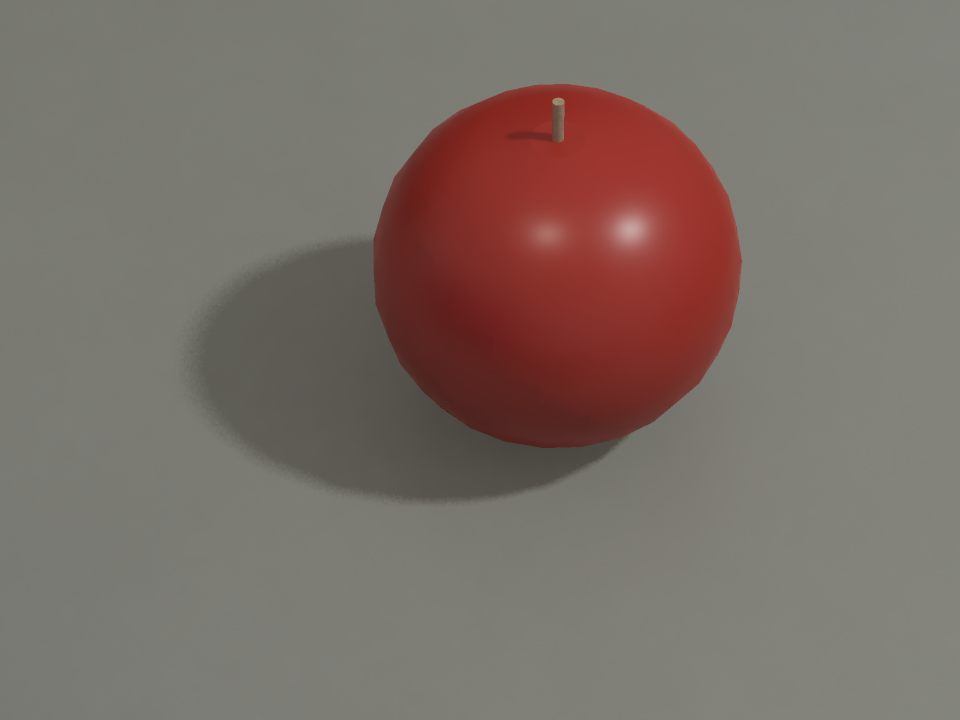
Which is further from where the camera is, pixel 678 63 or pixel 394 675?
pixel 678 63

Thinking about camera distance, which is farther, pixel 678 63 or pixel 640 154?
pixel 678 63

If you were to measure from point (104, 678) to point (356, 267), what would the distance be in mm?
132

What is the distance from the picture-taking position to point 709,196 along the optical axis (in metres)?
0.512

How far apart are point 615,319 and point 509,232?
0.028m

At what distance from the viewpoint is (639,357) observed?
0.501 m

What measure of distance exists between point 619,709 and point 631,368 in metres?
0.071

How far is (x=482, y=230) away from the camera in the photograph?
0.496 m

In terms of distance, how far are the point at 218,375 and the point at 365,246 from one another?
0.178ft

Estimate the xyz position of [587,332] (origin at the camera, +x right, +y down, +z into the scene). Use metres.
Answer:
(0.022, -0.006, 0.495)

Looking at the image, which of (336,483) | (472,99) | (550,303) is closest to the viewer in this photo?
(550,303)

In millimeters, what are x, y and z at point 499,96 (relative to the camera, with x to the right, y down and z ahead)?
(4, -58, 524)

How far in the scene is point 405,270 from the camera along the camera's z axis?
0.509 m

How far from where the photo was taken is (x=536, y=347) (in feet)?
1.628

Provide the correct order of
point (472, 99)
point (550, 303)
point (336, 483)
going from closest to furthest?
point (550, 303) → point (336, 483) → point (472, 99)

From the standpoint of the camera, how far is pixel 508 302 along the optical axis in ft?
1.622

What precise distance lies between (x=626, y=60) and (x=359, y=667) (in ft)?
0.683

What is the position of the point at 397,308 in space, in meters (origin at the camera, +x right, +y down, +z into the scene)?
(-0.018, -0.011, 0.514)

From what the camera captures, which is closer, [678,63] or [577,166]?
[577,166]

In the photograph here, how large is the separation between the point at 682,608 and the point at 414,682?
0.197ft

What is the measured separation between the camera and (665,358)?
0.505 m

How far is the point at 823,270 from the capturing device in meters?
0.584

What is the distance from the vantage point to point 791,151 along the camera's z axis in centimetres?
61.3
